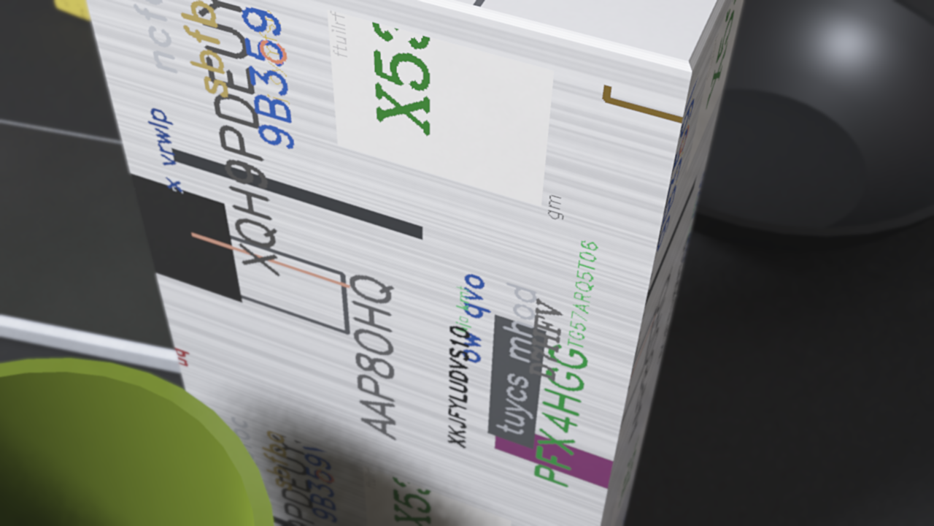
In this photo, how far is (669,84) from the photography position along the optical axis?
0.143 m

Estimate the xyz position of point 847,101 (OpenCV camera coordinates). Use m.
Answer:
(0.124, -0.053, 0.385)

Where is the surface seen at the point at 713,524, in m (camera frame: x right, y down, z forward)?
(0.060, 0.063, 0.286)

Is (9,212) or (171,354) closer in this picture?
(171,354)

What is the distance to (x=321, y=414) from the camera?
22.8cm

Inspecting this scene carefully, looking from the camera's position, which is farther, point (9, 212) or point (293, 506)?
point (9, 212)

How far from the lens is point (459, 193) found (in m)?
0.170

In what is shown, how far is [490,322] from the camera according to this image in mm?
188

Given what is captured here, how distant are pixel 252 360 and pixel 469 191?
0.075 meters

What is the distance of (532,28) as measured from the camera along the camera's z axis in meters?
0.145

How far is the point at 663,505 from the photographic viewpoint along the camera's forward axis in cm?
29.0

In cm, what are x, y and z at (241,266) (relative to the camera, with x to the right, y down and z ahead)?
(-3.9, 0.1, 20.4)

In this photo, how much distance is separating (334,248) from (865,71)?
253 mm

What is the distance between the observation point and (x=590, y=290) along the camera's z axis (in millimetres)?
173

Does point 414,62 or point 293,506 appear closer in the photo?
point 414,62

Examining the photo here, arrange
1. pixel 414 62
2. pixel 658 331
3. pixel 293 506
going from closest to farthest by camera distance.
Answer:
pixel 414 62 → pixel 658 331 → pixel 293 506

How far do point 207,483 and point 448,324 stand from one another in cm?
5.2

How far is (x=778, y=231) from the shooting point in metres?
0.306

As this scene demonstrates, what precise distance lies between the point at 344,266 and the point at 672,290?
2.35 inches

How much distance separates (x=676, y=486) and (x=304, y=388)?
0.370 ft

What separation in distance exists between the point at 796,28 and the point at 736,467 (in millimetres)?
167

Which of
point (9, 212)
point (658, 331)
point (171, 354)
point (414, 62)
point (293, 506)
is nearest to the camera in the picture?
point (414, 62)

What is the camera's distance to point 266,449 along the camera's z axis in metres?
0.247
